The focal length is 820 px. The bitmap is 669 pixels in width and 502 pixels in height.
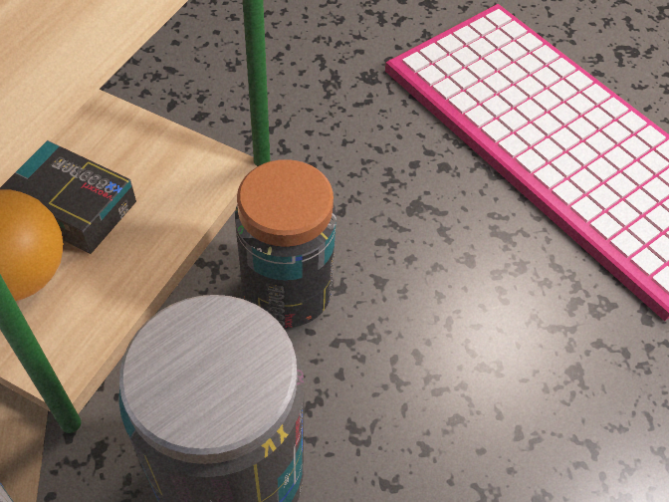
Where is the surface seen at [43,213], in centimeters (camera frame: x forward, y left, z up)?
(50.9, 18.2, 2.3)

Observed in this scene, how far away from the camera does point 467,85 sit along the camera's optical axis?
2.171 feet

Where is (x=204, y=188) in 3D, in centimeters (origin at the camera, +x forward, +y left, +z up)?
(59.2, 9.4, 4.5)

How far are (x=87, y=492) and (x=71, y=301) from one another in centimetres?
12.5

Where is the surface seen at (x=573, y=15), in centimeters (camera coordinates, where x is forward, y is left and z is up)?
(74.2, -21.8, 21.4)

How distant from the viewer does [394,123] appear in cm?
65.8

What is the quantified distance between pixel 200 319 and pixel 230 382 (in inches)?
1.43

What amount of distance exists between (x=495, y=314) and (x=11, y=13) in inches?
13.85

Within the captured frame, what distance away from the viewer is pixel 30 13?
39.0 cm

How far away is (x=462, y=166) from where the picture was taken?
634mm

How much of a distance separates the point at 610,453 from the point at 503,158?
0.23 m

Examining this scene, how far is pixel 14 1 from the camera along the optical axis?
1.294ft

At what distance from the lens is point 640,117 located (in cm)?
65.2

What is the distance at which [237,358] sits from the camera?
0.37 metres

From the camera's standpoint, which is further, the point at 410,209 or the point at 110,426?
the point at 410,209

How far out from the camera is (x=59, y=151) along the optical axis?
1.877 feet

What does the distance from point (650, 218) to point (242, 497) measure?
366 mm

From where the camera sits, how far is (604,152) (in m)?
0.63

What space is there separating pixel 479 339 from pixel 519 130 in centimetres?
18.1
